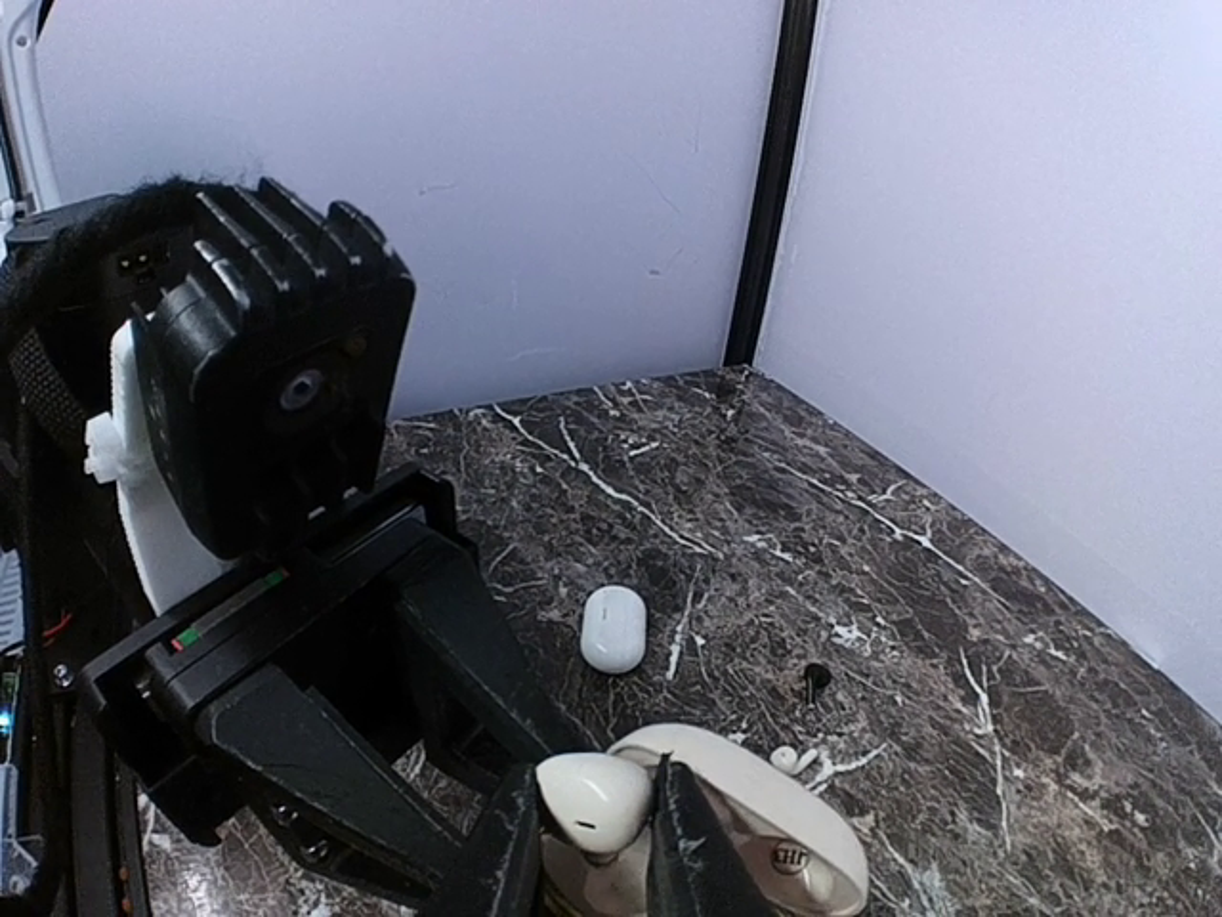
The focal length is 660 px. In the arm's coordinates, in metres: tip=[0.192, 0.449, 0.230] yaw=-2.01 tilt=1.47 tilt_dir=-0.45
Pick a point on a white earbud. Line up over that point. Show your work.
White earbud: pixel (596, 793)
Spot straight below the gripper: (595, 793)
Error right in the picture ≈ -0.001 m
Error up in the picture ≈ -0.006 m
Picture right, in the arm's axes = (cos(yaw), sin(yaw)) = (cos(-2.01), sin(-2.01)) = (-0.425, -0.905)
Picture up, in the arm's axes = (-sin(yaw), cos(yaw)) = (0.905, -0.425)
Move = error right * picture right + error up * picture up = -0.001 * (-0.425, -0.905) + (-0.006) * (0.905, -0.425) = (-0.005, 0.003) m
Goal = tip + move = (0.192, 0.449) + (-0.005, 0.003) = (0.187, 0.452) m
Length of the move = sqrt((-0.005)^2 + 0.003^2) = 0.006 m
Already lined up (within 0.02 m)? 0.006 < 0.02, so yes
